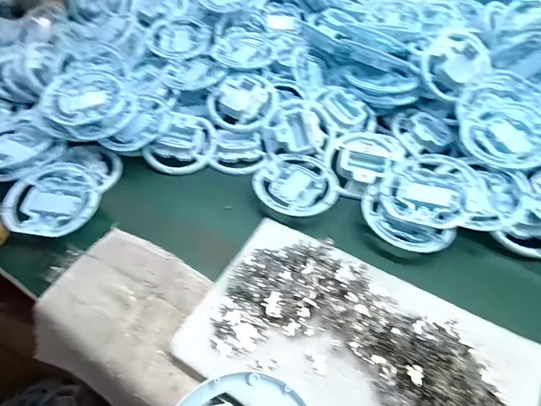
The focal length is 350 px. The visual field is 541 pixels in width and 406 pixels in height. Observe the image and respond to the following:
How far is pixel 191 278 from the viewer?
371mm

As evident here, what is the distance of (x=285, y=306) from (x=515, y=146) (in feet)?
1.21

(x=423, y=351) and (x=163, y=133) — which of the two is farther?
(x=163, y=133)

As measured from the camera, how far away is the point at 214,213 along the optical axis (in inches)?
23.05

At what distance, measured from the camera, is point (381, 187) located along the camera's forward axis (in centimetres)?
46.4

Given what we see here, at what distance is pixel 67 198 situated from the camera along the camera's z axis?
423 millimetres

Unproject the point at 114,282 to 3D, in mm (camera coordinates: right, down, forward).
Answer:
(-164, 84, 364)

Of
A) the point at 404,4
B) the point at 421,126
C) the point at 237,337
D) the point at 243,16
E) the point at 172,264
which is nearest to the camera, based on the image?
the point at 237,337

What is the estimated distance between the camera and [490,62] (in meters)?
0.55

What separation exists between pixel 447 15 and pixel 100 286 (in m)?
0.73

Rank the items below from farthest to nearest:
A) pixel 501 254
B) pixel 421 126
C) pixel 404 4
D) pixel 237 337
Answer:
pixel 404 4 → pixel 421 126 → pixel 501 254 → pixel 237 337

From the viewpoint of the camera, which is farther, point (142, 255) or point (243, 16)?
point (243, 16)

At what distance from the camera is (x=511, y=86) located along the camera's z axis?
1.664 ft

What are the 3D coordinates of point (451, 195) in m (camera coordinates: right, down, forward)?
(0.215, -0.009, 0.433)

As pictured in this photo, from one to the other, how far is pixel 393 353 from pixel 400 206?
0.590ft

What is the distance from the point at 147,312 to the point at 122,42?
44.1 centimetres

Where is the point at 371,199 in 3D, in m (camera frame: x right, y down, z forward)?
(0.127, -0.004, 0.452)

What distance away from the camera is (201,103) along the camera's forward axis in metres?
0.55

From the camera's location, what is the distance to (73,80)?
0.49 meters

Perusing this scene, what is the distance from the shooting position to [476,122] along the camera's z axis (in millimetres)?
500

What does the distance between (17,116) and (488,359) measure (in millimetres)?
695

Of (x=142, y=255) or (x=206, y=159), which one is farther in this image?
(x=206, y=159)

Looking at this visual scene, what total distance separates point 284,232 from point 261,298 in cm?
9.0
